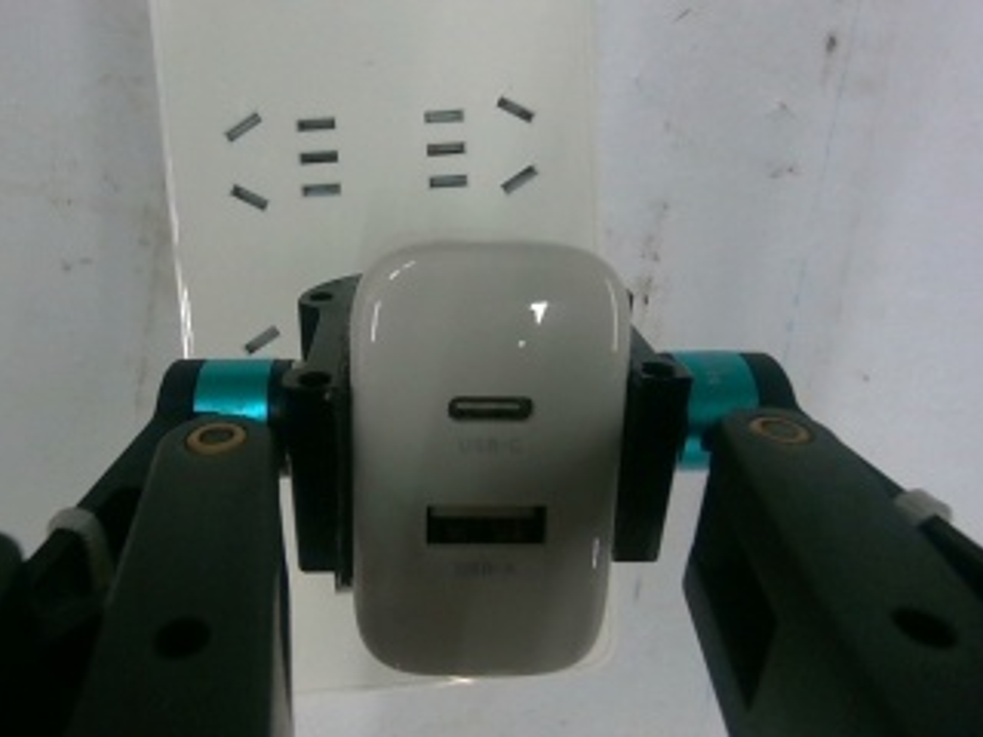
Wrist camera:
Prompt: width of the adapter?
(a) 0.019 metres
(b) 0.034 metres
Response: (b)

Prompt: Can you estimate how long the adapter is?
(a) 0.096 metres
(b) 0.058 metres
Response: (b)

